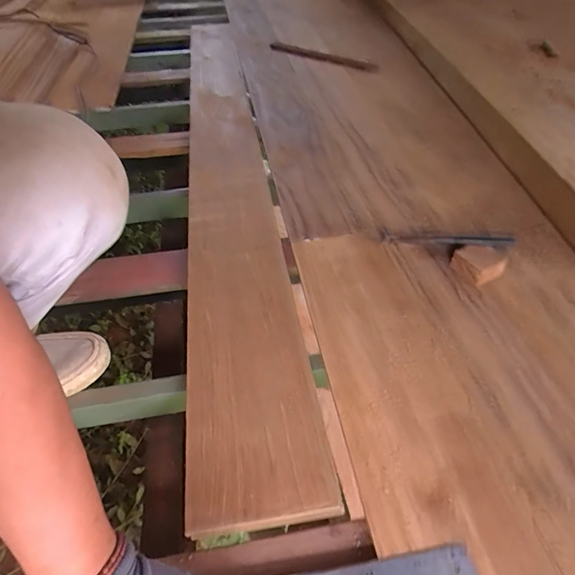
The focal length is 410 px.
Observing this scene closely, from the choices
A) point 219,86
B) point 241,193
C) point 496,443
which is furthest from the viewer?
point 219,86

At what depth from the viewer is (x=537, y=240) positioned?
29.53 inches

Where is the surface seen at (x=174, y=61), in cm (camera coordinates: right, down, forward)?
(-39.9, -79.4, 142.9)

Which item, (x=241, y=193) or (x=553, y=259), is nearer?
(x=553, y=259)

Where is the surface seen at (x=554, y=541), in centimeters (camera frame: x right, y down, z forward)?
(27.7, 26.4, 42.1)

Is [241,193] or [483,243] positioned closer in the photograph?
[483,243]

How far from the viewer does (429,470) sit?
474 mm

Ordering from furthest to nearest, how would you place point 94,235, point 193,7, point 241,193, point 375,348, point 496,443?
1. point 193,7
2. point 241,193
3. point 375,348
4. point 496,443
5. point 94,235

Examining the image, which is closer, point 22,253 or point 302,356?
point 22,253

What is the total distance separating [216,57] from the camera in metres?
1.33

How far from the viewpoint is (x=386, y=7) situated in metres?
1.38

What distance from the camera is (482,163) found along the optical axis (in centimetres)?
91.8

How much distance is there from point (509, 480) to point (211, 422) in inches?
14.19

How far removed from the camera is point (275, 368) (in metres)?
0.57

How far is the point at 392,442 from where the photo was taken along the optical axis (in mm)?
495

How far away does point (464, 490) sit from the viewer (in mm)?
460

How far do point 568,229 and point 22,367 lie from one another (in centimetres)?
82.3

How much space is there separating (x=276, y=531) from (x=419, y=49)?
1231 mm

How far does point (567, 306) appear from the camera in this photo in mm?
635

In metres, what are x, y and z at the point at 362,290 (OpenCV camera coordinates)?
(0.123, 0.005, 0.666)

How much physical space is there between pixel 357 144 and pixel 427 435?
27.82 inches

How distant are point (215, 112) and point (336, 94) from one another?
32.6 cm

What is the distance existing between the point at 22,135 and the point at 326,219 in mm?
567
